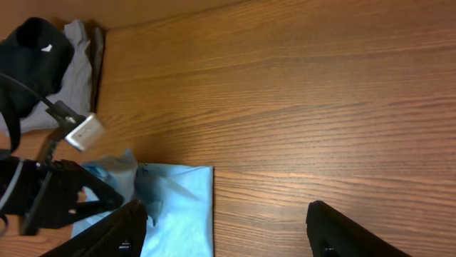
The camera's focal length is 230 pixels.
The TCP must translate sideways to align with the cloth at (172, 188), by 9.8 cm left.
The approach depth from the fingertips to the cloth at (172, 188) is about 25.7 cm.
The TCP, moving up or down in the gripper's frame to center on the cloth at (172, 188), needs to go 19.7 cm down.
